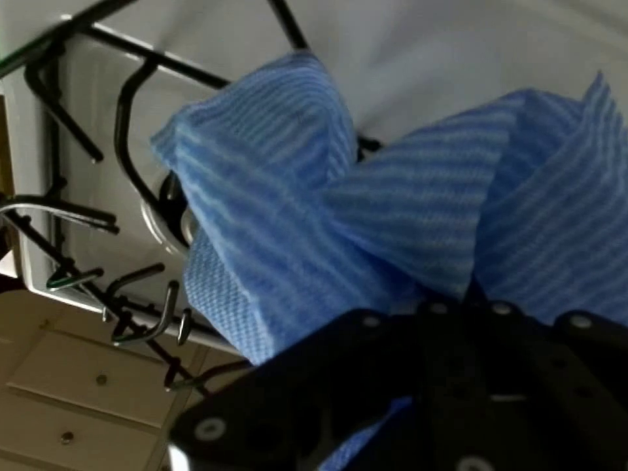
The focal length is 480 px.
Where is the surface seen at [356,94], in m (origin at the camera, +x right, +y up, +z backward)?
(0.024, 0.079, -0.269)

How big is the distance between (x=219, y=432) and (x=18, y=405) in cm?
184.7

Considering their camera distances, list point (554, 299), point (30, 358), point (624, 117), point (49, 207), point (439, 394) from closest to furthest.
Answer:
point (439, 394), point (554, 299), point (624, 117), point (49, 207), point (30, 358)

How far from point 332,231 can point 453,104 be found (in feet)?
0.536

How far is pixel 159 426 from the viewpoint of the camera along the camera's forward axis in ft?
5.625

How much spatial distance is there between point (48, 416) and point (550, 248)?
183.8 cm

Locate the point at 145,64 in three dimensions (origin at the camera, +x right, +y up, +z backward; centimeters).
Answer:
(-9.3, 9.5, -27.5)

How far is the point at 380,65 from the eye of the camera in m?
0.255

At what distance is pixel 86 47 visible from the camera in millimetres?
279

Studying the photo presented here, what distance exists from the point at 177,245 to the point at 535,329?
0.311 metres

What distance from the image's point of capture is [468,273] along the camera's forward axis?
127 mm

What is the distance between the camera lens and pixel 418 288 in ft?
0.464

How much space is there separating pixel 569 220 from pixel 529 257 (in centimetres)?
1.5

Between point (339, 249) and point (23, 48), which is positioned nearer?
point (339, 249)

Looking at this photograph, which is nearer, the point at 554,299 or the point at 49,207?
the point at 554,299

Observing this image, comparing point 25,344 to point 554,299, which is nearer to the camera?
point 554,299

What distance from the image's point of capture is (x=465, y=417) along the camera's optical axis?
0.078m

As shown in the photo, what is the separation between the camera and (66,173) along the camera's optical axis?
0.353 m

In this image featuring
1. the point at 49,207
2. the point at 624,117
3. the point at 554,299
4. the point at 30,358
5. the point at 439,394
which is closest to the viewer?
the point at 439,394

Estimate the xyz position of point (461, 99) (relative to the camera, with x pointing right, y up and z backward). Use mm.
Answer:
(82, 75, -260)

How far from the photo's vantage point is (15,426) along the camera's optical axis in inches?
61.63

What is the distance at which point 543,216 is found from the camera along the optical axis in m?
0.129

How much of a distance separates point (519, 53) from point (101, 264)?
34.7 cm
